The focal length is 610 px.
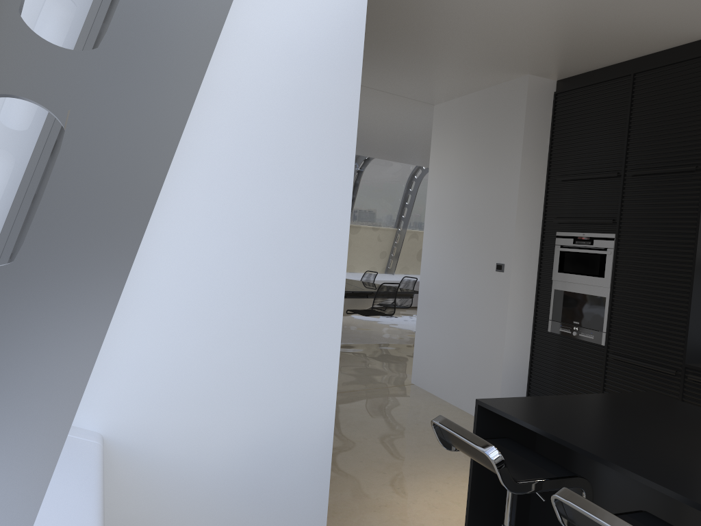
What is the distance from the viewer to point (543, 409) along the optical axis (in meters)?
2.43

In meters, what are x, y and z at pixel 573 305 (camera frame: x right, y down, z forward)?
(1.72, 0.33, 4.69)

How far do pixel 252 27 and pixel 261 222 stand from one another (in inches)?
31.8

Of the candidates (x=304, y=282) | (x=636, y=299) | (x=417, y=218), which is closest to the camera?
(x=304, y=282)

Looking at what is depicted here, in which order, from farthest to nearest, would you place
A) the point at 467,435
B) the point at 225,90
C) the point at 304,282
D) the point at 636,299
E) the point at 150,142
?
1. the point at 636,299
2. the point at 304,282
3. the point at 225,90
4. the point at 467,435
5. the point at 150,142

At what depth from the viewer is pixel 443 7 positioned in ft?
12.0

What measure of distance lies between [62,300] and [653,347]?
405cm

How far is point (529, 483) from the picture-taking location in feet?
6.45

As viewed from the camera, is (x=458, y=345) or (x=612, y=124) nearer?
(x=612, y=124)

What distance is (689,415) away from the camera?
2.53 metres

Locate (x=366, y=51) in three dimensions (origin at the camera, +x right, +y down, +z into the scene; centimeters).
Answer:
(12, -161, 464)

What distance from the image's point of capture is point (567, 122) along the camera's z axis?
487cm

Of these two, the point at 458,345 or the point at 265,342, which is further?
the point at 458,345

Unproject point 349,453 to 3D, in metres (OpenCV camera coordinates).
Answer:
(-0.01, 1.31, 4.17)

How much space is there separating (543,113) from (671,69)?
110cm

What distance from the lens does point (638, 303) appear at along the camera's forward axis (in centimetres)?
416

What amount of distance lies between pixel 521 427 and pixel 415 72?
11.1ft

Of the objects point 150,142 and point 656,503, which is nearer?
point 150,142

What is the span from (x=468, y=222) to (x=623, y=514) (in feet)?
13.0

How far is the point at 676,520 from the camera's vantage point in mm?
2016

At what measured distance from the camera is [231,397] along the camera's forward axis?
8.49 feet

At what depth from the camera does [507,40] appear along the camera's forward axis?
4.15 meters

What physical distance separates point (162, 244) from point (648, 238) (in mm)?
3237
